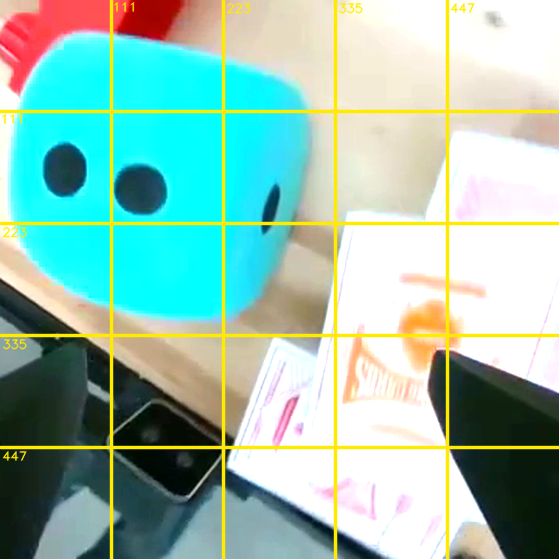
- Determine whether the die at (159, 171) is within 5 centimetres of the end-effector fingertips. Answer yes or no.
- No.
